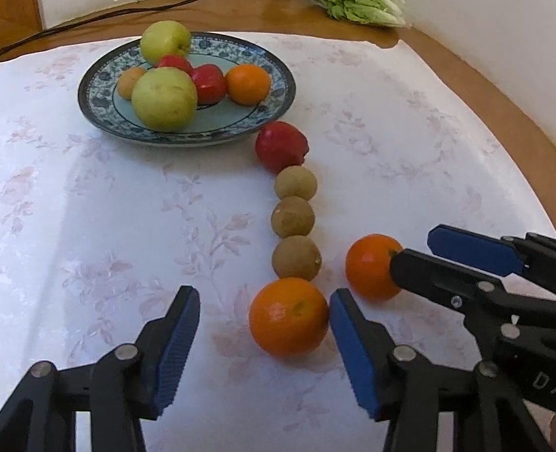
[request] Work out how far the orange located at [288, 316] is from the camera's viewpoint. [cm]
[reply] 11.4 centimeters
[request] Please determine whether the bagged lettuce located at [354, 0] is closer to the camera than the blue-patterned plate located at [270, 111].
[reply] No
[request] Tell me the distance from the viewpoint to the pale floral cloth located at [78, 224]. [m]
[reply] 0.144 meters
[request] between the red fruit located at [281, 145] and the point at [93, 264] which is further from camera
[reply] The red fruit located at [281, 145]
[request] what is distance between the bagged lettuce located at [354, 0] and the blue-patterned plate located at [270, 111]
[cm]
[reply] 41.1 centimeters
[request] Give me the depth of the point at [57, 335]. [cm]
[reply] 11.1 centimeters
